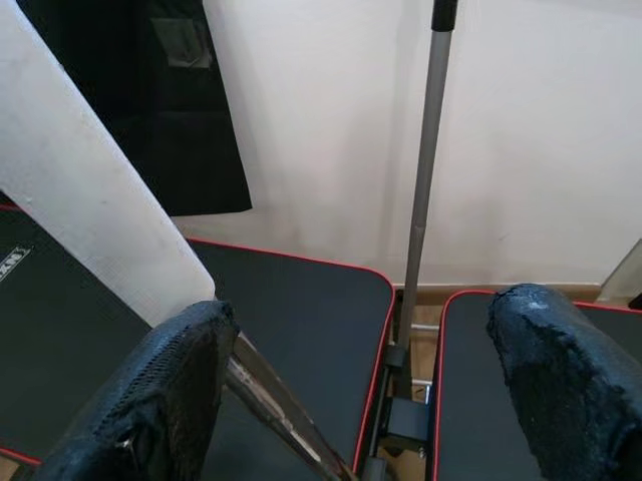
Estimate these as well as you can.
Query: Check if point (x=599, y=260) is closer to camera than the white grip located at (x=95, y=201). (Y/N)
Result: N
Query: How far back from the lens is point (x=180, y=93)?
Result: 53.8cm
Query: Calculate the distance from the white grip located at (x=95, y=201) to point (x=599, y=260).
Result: 95.2cm
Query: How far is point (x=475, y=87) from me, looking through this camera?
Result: 55.8cm
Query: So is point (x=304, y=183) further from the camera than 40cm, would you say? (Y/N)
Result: Y
